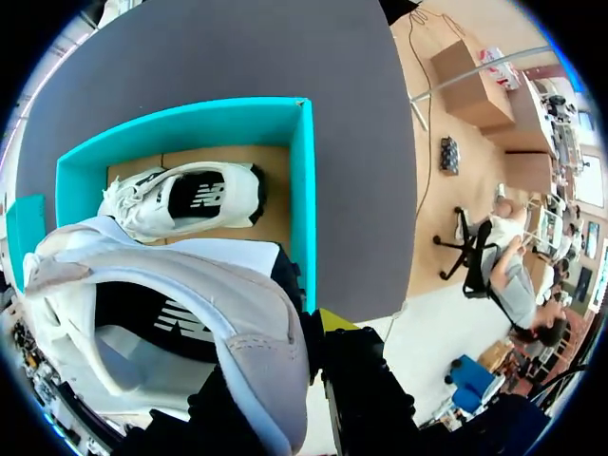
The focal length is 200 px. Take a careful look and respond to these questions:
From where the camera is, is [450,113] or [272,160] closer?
[272,160]

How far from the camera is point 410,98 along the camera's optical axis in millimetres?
1038

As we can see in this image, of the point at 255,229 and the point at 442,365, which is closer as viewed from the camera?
the point at 255,229

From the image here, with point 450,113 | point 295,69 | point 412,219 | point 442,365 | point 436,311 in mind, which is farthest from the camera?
point 442,365

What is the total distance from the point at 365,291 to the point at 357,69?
423mm

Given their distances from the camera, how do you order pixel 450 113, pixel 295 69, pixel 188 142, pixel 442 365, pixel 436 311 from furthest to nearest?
pixel 442 365
pixel 436 311
pixel 450 113
pixel 295 69
pixel 188 142

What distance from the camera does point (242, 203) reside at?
187 millimetres

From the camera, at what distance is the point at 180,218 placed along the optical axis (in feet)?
0.76

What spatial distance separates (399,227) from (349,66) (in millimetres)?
320

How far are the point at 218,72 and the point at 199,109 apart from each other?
202mm

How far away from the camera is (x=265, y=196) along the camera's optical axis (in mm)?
289

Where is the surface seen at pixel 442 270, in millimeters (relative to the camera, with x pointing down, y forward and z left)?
(302, 1319, -1131)

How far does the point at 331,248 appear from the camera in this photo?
328 millimetres

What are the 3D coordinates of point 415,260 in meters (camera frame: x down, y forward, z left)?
(0.197, 1.248, -0.799)

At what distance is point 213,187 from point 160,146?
0.371 feet

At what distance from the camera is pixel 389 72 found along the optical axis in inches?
11.08

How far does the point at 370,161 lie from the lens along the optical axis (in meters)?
0.31

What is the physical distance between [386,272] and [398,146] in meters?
0.24

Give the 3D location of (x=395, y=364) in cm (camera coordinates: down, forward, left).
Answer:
(125.1, 146.1, -89.0)

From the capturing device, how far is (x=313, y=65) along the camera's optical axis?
263mm

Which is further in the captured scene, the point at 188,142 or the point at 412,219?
the point at 412,219

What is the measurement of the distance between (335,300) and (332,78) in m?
0.40

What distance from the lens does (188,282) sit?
67 millimetres
